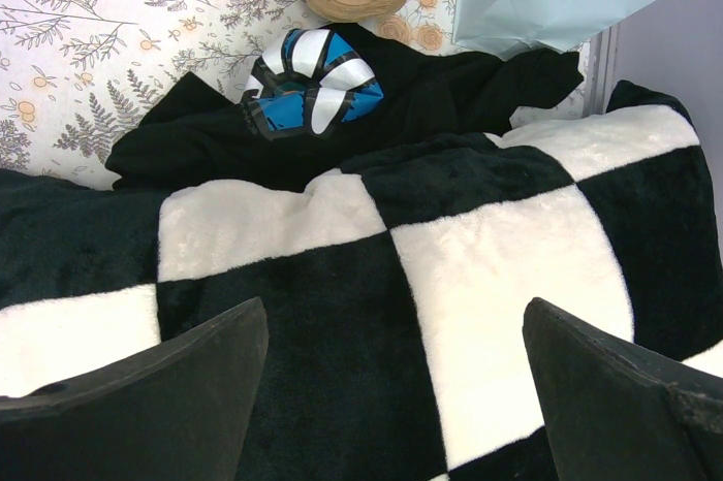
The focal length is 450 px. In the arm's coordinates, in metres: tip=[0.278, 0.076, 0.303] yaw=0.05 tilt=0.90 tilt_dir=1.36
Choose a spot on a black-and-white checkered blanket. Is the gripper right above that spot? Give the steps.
Black-and-white checkered blanket: at (397, 262)
Going straight down, the gripper lands at: (333, 280)
Error right in the image ~ 0.040 m
Error up in the image ~ 0.010 m
Image right, in the arm's axes = (cos(yaw), sin(yaw)) = (cos(0.05), sin(0.05)) = (0.999, 0.050)
Image up, in the arm's axes = (-sin(yaw), cos(yaw)) = (-0.050, 0.999)
Move = error right * image right + error up * image up = 0.040 * (0.999, 0.050) + 0.010 * (-0.050, 0.999) = (0.039, 0.012) m
Goal = tip + move = (0.278, 0.076) + (0.039, 0.012) = (0.317, 0.088) m
Distance to move = sqrt(0.039**2 + 0.012**2) = 0.041 m
Lined up (within 0.02 m)? 0.041 >= 0.02, so no
